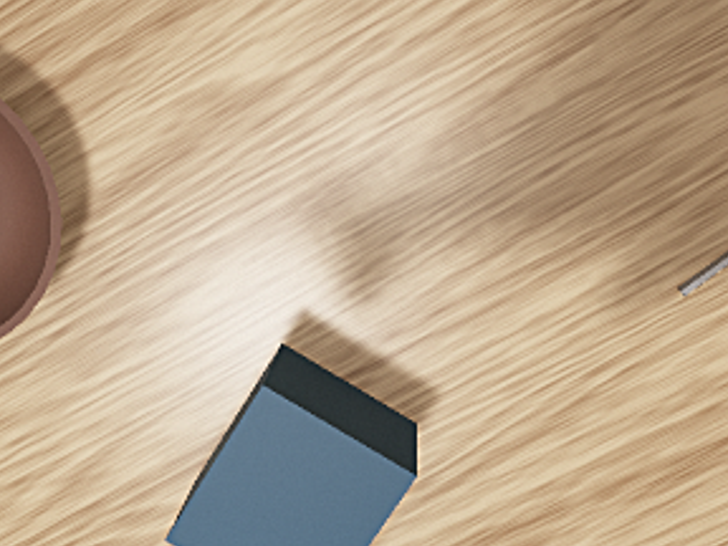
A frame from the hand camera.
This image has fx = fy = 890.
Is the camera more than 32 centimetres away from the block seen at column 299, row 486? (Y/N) N.
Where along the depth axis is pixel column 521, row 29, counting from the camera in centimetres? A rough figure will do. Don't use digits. Twenty-five centimetres.
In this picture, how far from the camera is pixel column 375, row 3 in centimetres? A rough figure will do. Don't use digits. Twenty-five centimetres.
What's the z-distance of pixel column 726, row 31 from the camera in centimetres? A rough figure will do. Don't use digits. Twenty-five centimetres.
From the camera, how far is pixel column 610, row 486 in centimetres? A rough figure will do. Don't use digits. Twenty-eight centimetres.
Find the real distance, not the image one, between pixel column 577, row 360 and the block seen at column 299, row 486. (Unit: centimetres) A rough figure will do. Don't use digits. Nine centimetres.
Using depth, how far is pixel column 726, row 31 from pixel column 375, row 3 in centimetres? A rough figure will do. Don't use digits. Ten centimetres.
